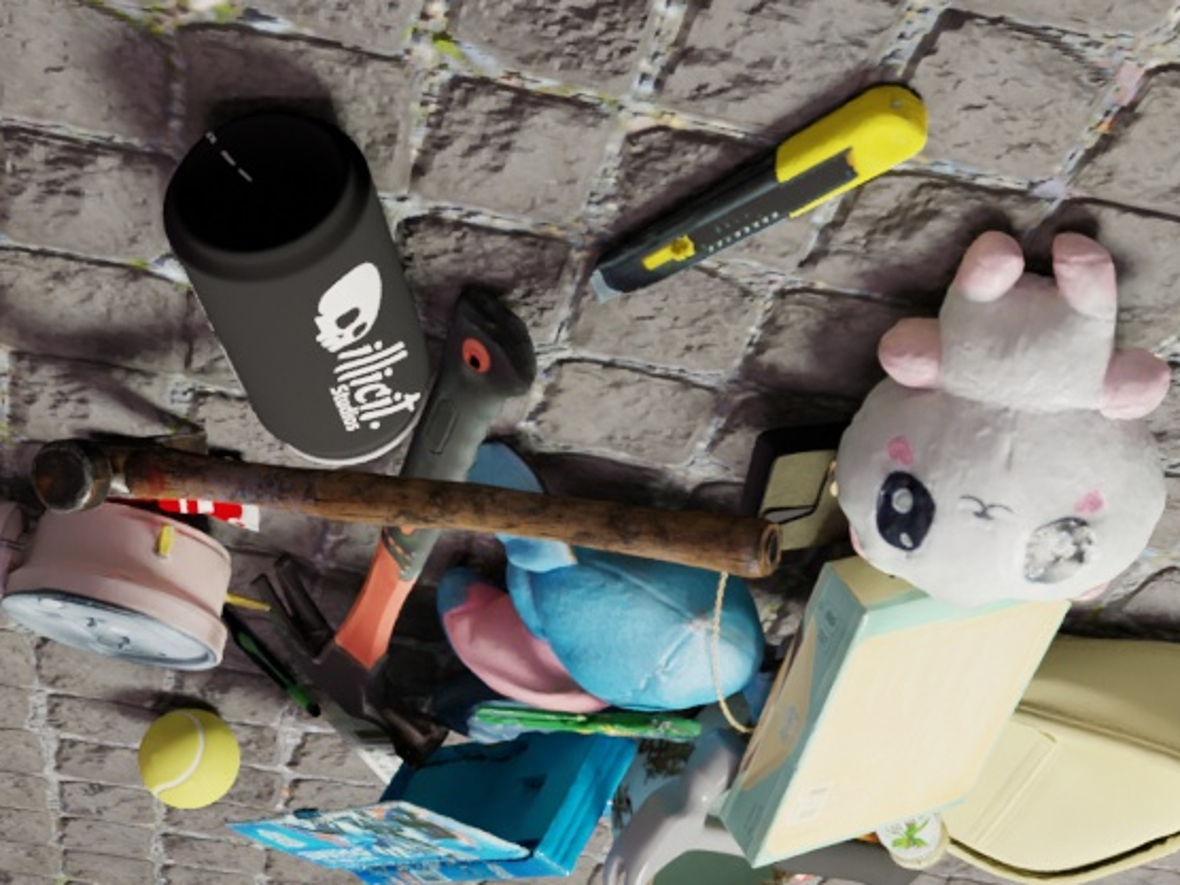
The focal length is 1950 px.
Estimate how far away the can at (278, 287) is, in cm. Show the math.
Opposite edges: (218, 120), (387, 455)
Physical size parallel to the image plane: about 15.1 cm
Apparent size = sqrt((387 - 218)^2 + (455 - 120)^2) = 375 px
Distance = focal length * physical size / apparent size = 1950 * 15.1 / 375 = 78.5 cm
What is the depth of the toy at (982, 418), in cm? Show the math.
Opposite edges: (1001, 231), (1001, 603)
Physical size parallel to the image plane: about 15.7 cm
Apparent size = 603 - 231 = 372 px
Distance = focal length * physical size / apparent size = 1950 * 15.7 / 372 = 82.3 cm
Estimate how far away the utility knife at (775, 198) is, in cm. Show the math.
Opposite edges: (589, 276), (926, 108)
Physical size parallel to the image plane: about 14.7 cm
Apparent size = sqrt((926 - 589)^2 + (276 - 108)^2) = 377 px
Distance = focal length * physical size / apparent size = 1950 * 14.7 / 377 = 76.0 cm
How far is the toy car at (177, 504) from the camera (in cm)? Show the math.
Opposite edges: (94, 436), (260, 526)
Physical size parallel to the image plane: about 9.6 cm
Apparent size = sqrt((260 - 94)^2 + (526 - 436)^2) = 189 px
Distance = focal length * physical size / apparent size = 1950 * 9.6 / 189 = 99.0 cm
